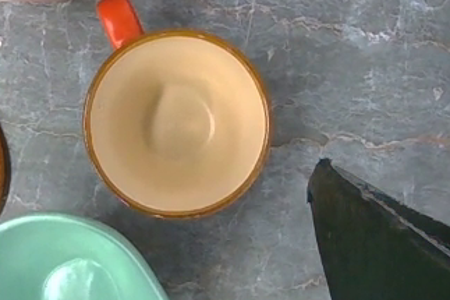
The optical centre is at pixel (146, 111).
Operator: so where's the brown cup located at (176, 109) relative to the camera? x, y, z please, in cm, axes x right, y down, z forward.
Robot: (1.3, -0.1, 25.6)
